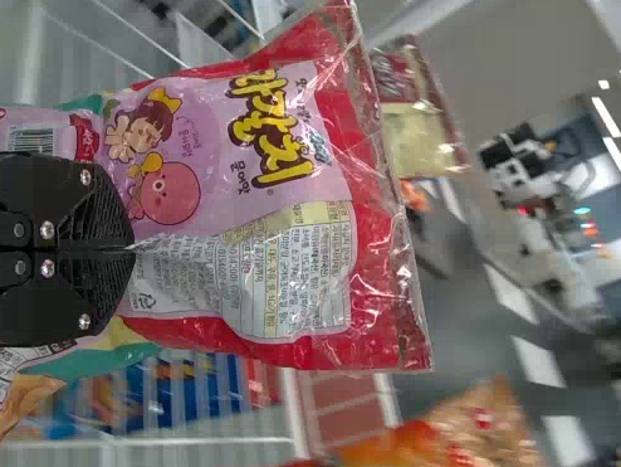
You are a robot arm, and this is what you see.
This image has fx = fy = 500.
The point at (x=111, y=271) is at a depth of 6.0 in.
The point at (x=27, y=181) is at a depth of 4.8 in.
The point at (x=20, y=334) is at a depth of 4.7 in.
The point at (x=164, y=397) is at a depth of 16.0 in.
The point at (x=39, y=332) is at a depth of 4.9 in.
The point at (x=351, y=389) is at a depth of 16.0 in.
